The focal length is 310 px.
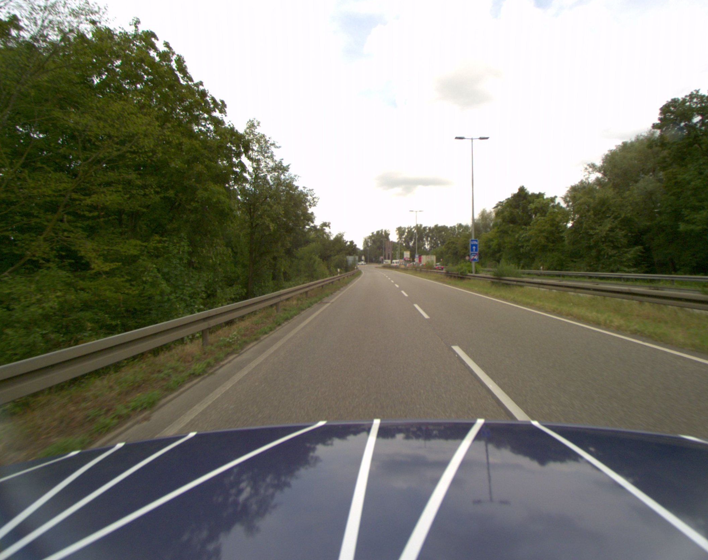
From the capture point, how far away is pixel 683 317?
5.82 metres

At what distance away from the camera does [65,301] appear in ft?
23.7

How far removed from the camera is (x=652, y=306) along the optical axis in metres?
6.41

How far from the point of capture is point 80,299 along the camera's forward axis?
8754 millimetres

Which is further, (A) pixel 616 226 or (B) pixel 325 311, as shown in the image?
(A) pixel 616 226

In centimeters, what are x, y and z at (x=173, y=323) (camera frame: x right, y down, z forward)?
(-503, 121, 912)

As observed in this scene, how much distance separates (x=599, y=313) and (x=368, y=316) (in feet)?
20.8

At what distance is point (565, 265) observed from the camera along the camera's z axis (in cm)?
3706

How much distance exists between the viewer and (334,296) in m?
16.5

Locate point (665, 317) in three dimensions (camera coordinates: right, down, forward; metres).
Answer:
(6.83, 0.82, 6.23)

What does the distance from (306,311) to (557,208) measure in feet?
147

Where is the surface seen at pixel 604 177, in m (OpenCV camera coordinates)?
(30.76, -12.51, 34.66)

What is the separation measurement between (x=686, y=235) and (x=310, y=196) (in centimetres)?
3439

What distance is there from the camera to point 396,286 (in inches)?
817

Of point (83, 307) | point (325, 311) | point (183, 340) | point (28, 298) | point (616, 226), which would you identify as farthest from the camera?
point (616, 226)

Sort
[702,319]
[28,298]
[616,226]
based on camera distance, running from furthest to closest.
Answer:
[616,226] → [28,298] → [702,319]

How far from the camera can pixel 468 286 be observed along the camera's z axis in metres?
17.3

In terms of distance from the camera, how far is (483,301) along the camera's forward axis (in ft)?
39.0

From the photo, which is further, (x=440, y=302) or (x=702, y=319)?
(x=440, y=302)

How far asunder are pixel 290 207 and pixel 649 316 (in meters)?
15.0

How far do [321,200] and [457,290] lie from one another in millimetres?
9612

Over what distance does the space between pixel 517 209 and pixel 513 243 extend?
1262 cm

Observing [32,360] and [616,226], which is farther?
[616,226]
